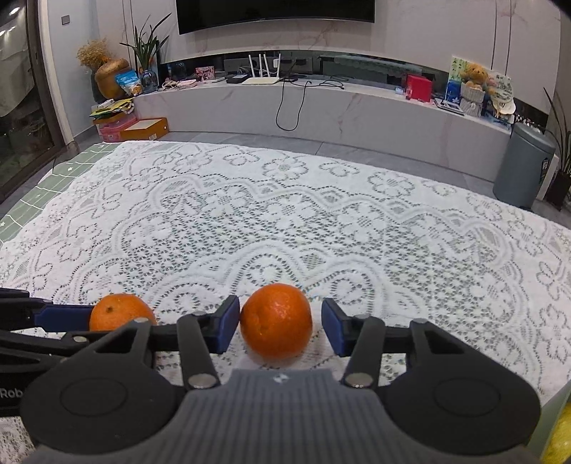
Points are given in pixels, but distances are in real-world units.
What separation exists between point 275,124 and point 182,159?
114.1cm

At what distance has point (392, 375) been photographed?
148 mm

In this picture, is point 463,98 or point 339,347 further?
point 463,98

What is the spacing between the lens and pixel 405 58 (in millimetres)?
1103

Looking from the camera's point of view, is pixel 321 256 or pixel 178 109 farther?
pixel 178 109

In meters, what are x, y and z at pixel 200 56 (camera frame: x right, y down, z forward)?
(-0.560, -1.277, 1.481)

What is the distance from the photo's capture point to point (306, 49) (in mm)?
1265

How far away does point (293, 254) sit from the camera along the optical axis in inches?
9.09

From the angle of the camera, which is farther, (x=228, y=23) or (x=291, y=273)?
(x=228, y=23)

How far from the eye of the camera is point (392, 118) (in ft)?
3.775

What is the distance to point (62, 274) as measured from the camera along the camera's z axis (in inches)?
8.50

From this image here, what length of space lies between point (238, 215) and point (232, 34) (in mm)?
1653

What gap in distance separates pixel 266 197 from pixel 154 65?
6.623 feet

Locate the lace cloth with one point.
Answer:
(285, 231)

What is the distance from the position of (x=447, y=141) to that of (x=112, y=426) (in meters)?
1.481

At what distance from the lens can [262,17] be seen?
111.9 cm

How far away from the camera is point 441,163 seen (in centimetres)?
119.1

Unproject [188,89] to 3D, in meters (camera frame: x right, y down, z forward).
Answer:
(-0.574, -0.939, 1.407)
